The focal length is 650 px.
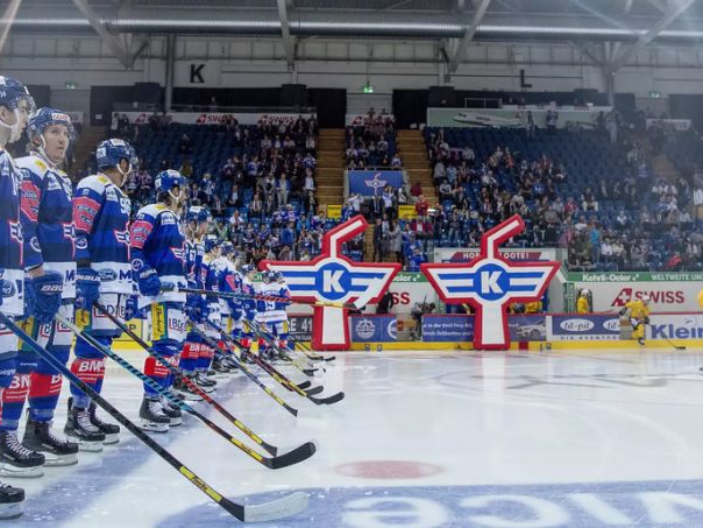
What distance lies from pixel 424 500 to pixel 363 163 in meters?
24.2

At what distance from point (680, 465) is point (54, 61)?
115 feet

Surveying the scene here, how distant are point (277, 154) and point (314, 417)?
22.3 meters

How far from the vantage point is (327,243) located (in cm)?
1690

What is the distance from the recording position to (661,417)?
6.00 meters

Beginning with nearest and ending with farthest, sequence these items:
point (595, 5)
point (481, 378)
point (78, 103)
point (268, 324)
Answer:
point (481, 378) → point (268, 324) → point (595, 5) → point (78, 103)

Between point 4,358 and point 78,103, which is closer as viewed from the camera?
point 4,358

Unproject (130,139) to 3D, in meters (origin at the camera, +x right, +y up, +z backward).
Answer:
(-9.68, 5.46, -28.67)

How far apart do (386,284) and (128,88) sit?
2115 centimetres

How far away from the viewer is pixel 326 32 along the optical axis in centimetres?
2584

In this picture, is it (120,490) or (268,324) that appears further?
(268,324)

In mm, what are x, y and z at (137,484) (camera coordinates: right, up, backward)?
(-1161, -1196, -3552)

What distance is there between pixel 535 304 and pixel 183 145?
16606 mm

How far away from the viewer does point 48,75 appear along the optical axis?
32482 millimetres

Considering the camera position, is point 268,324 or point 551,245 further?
point 551,245

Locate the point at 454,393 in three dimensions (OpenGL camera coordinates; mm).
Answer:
(1255, -1574, -7983)

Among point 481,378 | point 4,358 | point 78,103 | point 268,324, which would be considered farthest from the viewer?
point 78,103

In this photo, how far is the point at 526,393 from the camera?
25.9 ft

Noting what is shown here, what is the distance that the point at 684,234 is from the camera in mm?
22218

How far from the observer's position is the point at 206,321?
24.2ft

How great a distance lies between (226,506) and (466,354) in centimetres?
1308

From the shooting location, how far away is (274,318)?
12.8 metres

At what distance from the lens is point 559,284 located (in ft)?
66.0
